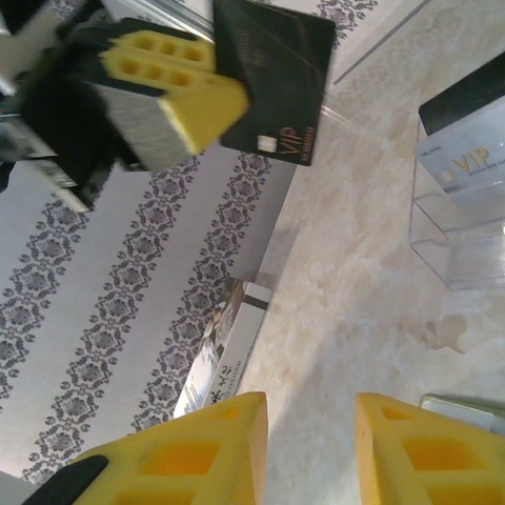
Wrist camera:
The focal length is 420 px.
Before approaching the dark credit card near column 273, row 47, the arm must first move 16 mm left and 76 mm up.
The approach depth from the fingertips to the dark credit card near column 273, row 47 is about 131 mm.
